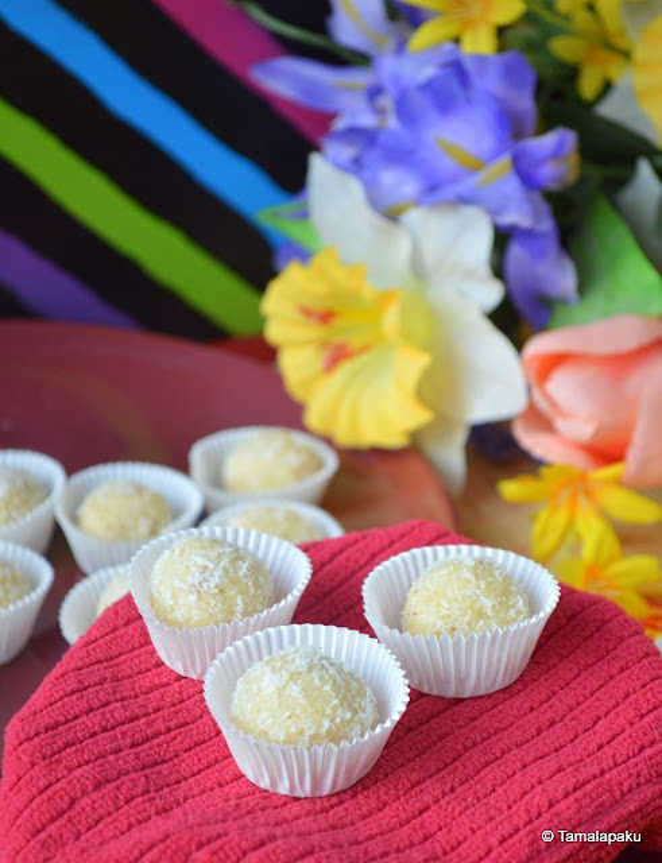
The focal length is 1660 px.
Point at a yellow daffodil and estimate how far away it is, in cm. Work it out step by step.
Position in the image: (394, 324)
Endpoints: (316, 154), (461, 483)
Size in pixels = sqrt((461 - 316)**2 + (483 - 154)**2) = 360 px
Real size ~ 11.8 cm
Distance = focal length * real size / size in pixels = 1660 * 11.8 / 360 = 54.4 cm
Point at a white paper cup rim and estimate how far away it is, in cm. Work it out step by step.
Position in the image: (446, 556)
Endpoints: (363, 583), (560, 595)
Size in pixels = sqrt((560 - 363)**2 + (595 - 583)**2) = 197 px
Real size ~ 4.7 cm
Distance = focal length * real size / size in pixels = 1660 * 4.7 / 197 = 39.6 cm
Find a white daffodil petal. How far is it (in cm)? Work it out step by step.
Position in the image: (357, 225)
Endpoints: (308, 167), (410, 287)
Size in pixels = sqrt((410 - 308)**2 + (287 - 167)**2) = 157 px
Real size ~ 5.2 cm
Distance = focal length * real size / size in pixels = 1660 * 5.2 / 157 = 55.0 cm
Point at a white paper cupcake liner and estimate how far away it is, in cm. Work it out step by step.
Position in the image: (316, 758)
Endpoints: (224, 734), (405, 685)
Size in pixels = sqrt((405 - 224)**2 + (734 - 685)**2) = 188 px
Real size ~ 4.0 cm
Distance = focal length * real size / size in pixels = 1660 * 4.0 / 188 = 35.3 cm
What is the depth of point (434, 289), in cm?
54.0
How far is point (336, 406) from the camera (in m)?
0.553
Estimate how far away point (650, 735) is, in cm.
36.8
